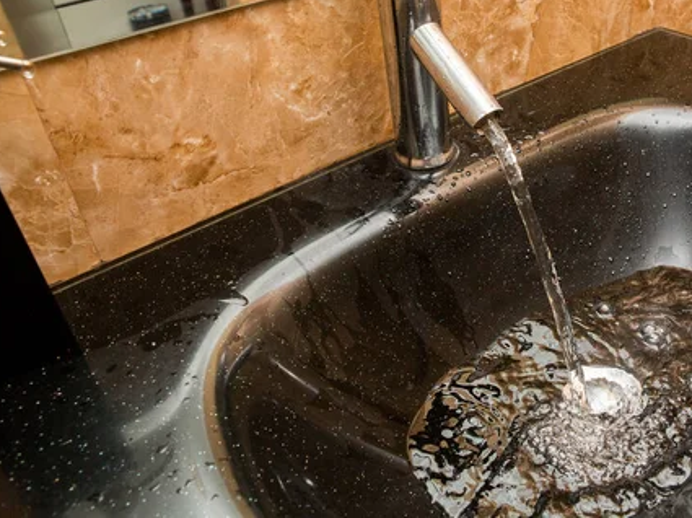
In three-dimensional space, how far apart are the surface at (609,422) and the faucet spout at (453,75)? 264 mm
I need to know: is the faucet spout at (453,75) over 300 mm from the camera? yes
Is the camera more than 300 mm away from the surface at (70,52)? yes
how far away is the surface at (609,422) from the camera in this shot 636 mm
Could you work out the distance between the surface at (464,368) and the surface at (70,52)? 347 mm
What distance is the surface at (464,368) from the camera at? 676 mm
Is distance camera to the surface at (341,194) smaller than 290 mm? no
